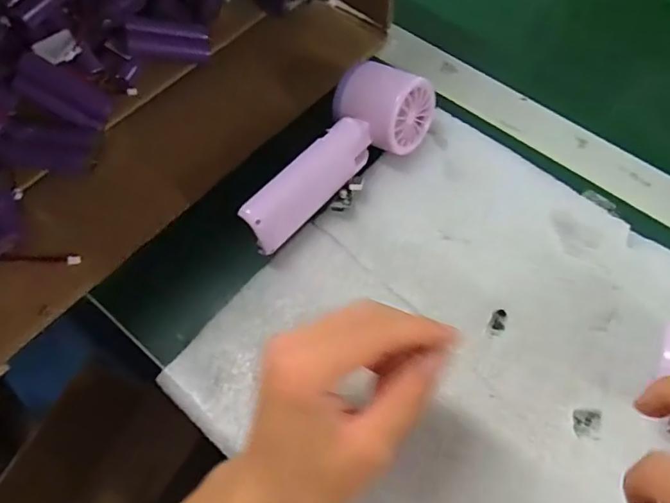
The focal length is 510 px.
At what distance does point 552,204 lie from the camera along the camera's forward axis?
1.177 feet

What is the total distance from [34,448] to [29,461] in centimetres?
2.3

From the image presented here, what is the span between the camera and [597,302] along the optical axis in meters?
0.327

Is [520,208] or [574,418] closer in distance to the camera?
[574,418]

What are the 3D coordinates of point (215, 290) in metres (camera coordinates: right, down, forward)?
(-0.086, 0.028, 0.370)

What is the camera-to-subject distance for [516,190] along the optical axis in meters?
0.365

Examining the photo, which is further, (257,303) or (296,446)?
(257,303)

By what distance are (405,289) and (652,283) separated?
157 mm

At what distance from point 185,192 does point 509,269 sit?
236mm

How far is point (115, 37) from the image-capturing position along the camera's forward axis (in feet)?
1.404

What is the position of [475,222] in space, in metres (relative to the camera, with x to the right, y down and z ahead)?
(0.097, -0.020, 0.355)

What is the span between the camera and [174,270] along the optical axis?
36.7 centimetres

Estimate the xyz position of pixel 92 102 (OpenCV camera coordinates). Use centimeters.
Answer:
(-18.8, -11.6, 39.9)

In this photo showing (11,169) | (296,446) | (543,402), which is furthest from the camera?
(11,169)

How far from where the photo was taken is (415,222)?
356 millimetres

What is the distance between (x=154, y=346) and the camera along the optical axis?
34.9 centimetres

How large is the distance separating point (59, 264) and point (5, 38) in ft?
0.631

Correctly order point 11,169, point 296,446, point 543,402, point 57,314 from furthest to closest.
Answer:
point 11,169 > point 57,314 > point 543,402 > point 296,446

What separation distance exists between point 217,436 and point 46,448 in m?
0.759

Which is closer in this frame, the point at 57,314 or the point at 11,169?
the point at 57,314

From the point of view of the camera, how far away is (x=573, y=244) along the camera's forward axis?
13.58 inches

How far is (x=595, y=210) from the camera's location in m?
0.358

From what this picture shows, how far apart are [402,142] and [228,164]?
131mm
